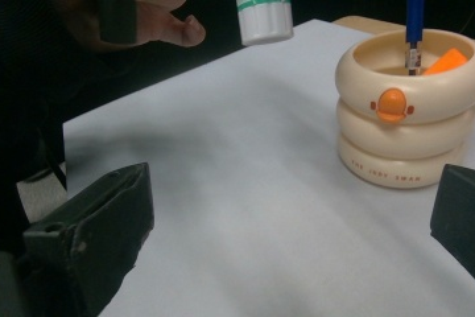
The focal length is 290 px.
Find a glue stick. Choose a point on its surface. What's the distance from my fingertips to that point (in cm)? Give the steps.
Where the fingertips would meet: at (284, 175), depth ≈ 11.2 cm
Glue stick: at (265, 15), depth ≈ 12.8 cm
Ahead = object depth - fingertip depth = 12.8 - 11.2 = 1.6 cm
Right of the fingertips ≈ -0.7 cm
Down from the fingertips ≈ -7.0 cm
Straight-line distance = √(ahead² + right² + down²) = √(1.6² + (-0.7)² + (-7.0)²) = 7.2 cm
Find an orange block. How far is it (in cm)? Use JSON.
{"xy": [454, 58], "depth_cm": 19.9}
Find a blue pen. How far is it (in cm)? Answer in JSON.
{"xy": [413, 37], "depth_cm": 22.2}
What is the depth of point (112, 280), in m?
0.067
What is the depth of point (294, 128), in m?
0.327
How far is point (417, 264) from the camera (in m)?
0.190
